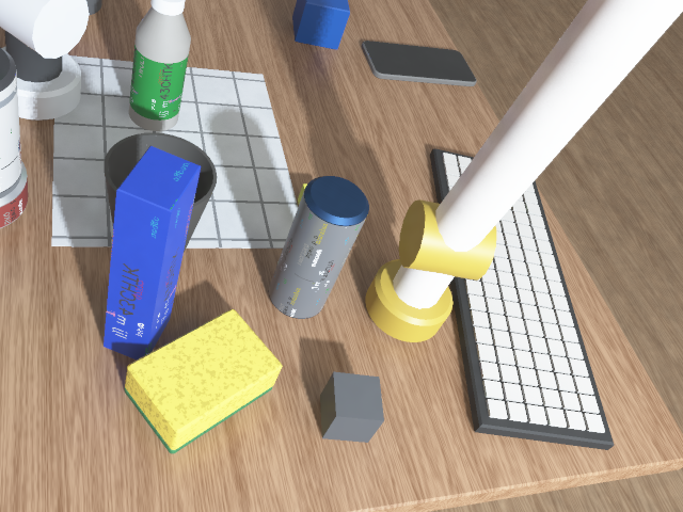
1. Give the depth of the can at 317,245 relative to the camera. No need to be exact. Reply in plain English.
I'd estimate 54 centimeters.
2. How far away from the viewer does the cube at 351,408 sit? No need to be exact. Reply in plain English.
53 centimeters.
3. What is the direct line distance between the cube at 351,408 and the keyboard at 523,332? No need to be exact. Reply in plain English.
Looks like 22 centimeters.
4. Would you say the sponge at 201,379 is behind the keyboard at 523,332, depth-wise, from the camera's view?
No.
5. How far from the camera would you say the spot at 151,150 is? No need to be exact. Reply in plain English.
It's 45 centimeters away.
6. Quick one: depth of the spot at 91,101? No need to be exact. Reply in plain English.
Roughly 72 centimeters from the viewpoint.
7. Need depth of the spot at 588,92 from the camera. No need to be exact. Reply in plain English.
It's roughly 42 centimeters from the lens.
